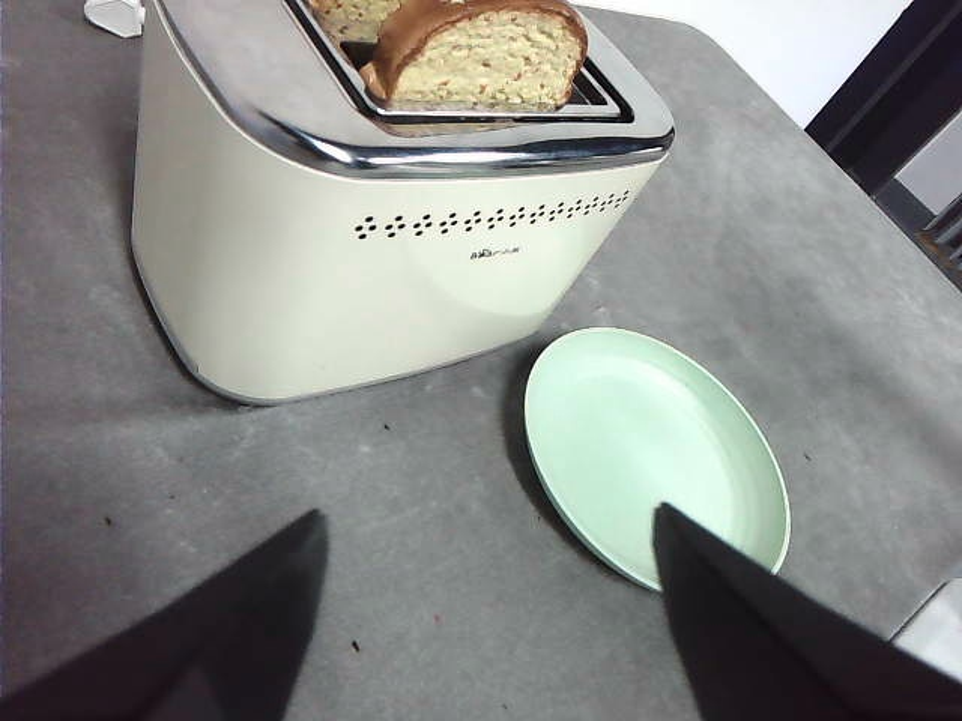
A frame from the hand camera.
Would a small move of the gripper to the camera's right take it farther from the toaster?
yes
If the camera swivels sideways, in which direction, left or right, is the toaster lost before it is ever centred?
right
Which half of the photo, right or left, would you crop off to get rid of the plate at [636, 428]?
right
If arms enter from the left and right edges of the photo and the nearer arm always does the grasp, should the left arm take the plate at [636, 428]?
no
